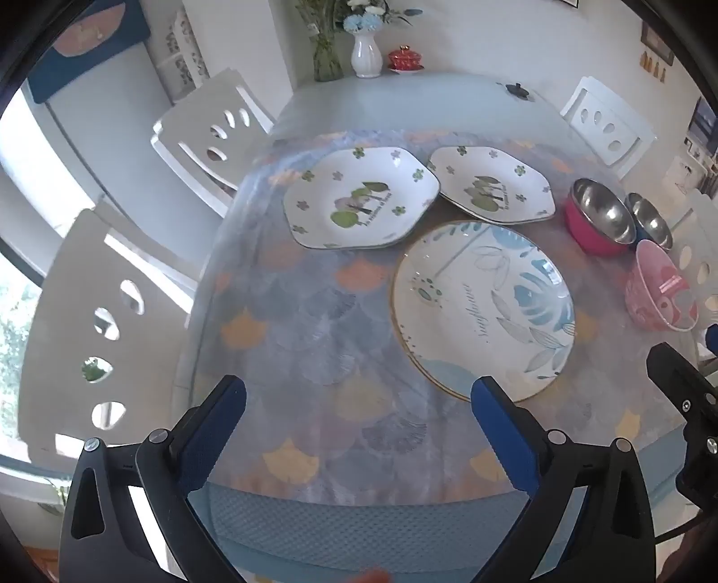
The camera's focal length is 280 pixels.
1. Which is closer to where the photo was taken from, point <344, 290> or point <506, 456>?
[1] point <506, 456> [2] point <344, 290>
1
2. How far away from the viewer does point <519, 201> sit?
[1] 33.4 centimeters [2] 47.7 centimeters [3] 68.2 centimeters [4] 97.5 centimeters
1
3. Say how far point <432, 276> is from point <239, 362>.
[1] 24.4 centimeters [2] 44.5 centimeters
1
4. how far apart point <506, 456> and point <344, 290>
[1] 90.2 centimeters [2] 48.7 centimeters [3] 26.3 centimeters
3
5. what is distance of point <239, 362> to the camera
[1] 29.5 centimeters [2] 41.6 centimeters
1
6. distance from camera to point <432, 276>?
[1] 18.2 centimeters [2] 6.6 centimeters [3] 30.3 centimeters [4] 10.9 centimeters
3
